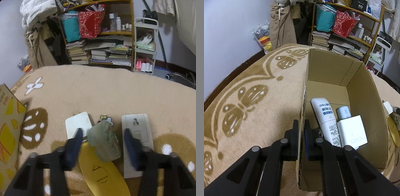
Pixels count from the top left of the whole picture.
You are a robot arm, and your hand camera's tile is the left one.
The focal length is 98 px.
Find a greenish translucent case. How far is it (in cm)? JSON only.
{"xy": [103, 142], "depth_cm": 11.4}
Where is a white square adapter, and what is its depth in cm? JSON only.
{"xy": [78, 125], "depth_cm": 16.1}
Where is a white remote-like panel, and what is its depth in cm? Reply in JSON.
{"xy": [146, 137], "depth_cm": 13.9}
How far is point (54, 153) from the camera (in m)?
0.067
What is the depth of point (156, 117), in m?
0.171
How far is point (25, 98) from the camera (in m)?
0.255
